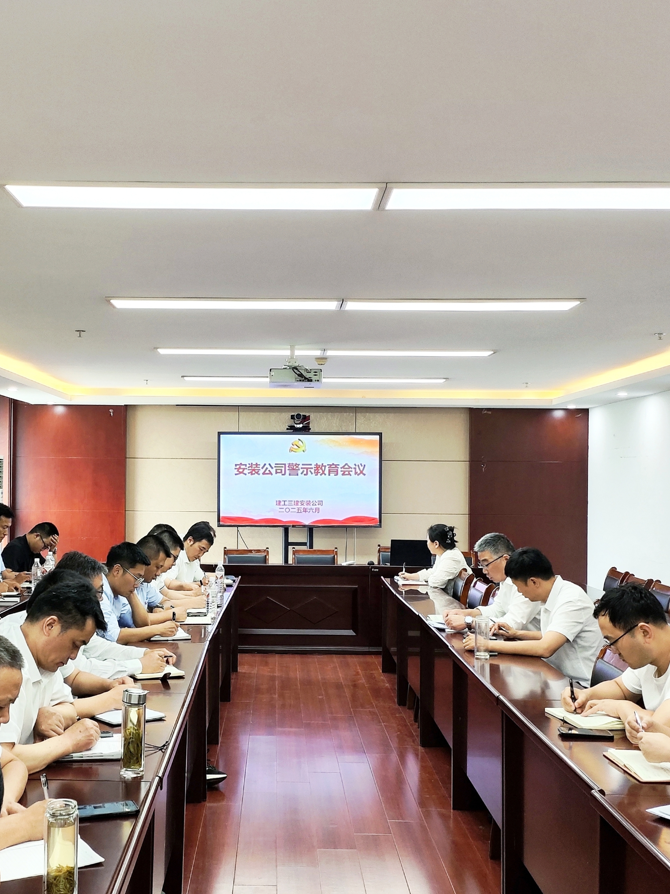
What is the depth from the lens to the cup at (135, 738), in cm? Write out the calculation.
Opposite edges: (134, 686), (131, 779)
True size across the view ≈ 25.2 cm
Size in the image = √((134 - 131)² + (779 - 686)²) = 93 px
Focal length ≈ 980 px
Distance = focal length · true size / size in the image = 980 · 25.2 / 93 = 265.5 cm
